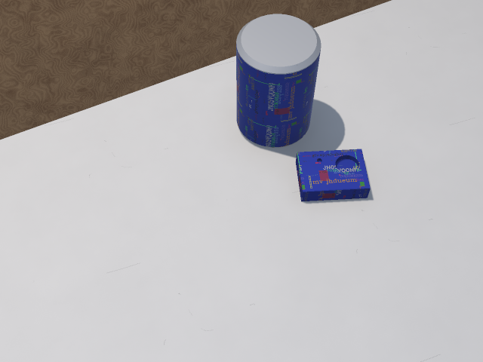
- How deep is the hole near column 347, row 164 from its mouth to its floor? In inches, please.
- 0.2 in
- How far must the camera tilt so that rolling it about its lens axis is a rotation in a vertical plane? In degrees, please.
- 55 deg
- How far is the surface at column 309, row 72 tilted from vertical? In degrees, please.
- 0 deg
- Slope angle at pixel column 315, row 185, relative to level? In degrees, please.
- 0 deg
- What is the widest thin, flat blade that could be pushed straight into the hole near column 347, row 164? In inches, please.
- 0.9 in
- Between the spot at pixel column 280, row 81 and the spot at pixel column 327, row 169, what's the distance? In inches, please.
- 3.9 in
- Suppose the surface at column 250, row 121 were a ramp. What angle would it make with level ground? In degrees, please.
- 90 deg
